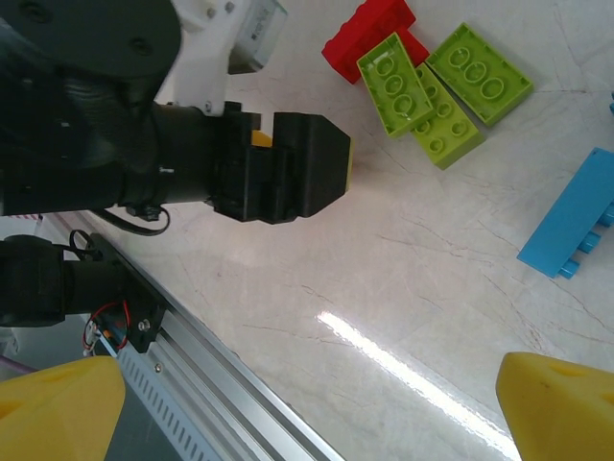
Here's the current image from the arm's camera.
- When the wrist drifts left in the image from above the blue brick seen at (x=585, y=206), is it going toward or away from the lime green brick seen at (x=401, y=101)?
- toward
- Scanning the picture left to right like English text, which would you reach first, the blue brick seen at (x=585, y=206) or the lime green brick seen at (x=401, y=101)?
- the lime green brick
